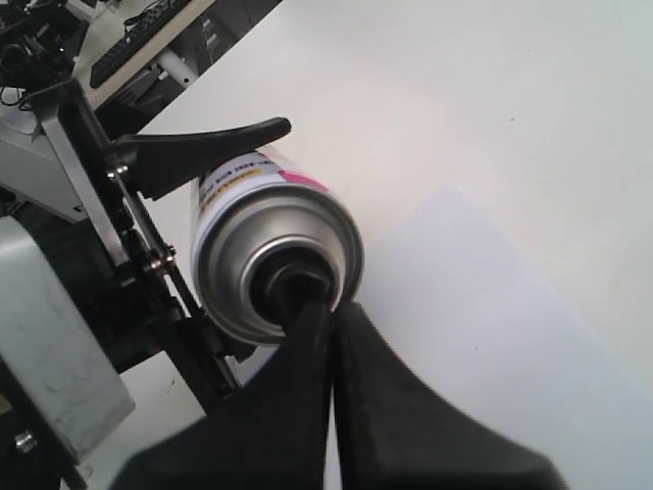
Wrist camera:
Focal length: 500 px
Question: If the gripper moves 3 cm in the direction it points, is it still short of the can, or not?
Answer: Yes

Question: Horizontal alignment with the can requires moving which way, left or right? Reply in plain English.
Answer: To line up with the can, the gripper must shift left.

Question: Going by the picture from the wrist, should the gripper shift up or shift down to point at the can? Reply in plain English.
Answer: In the camera picture, the vertical way to aim at the can is up.

